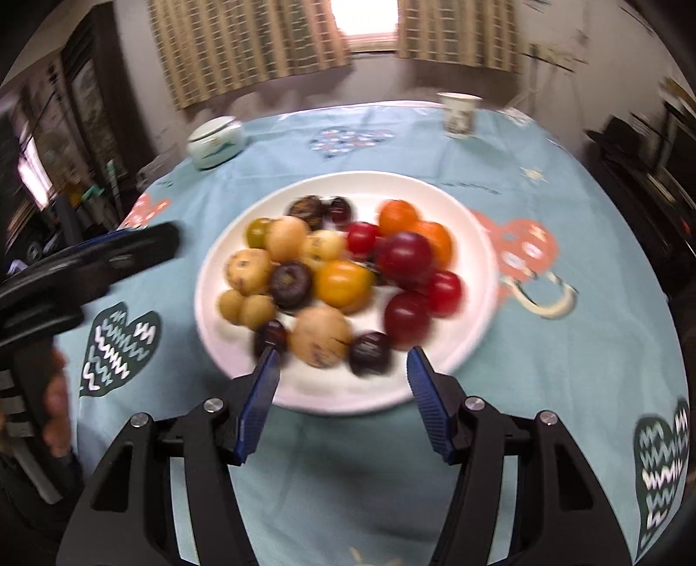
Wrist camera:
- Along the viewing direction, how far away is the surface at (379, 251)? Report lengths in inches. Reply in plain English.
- The scene depth at the surface at (379, 251) is 7.0 inches.
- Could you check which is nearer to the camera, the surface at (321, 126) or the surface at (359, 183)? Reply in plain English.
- Depth-wise, of the surface at (321, 126) and the surface at (359, 183), the nearer is the surface at (359, 183).
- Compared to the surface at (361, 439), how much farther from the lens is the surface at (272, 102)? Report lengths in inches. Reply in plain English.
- From the viewpoint, the surface at (272, 102) is farther than the surface at (361, 439) by approximately 32.6 inches.
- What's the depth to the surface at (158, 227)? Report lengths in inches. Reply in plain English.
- The range from the camera to the surface at (158, 227) is 3.8 inches.
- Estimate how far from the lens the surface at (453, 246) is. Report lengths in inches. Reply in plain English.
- The surface at (453, 246) is at a depth of 7.6 inches.
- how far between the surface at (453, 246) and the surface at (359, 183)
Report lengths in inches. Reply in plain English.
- Straight-line distance, the surface at (453, 246) to the surface at (359, 183): 5.7 inches.
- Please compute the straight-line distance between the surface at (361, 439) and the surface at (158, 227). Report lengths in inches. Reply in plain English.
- Measured in 3D, the distance from the surface at (361, 439) to the surface at (158, 227) is 6.6 inches.
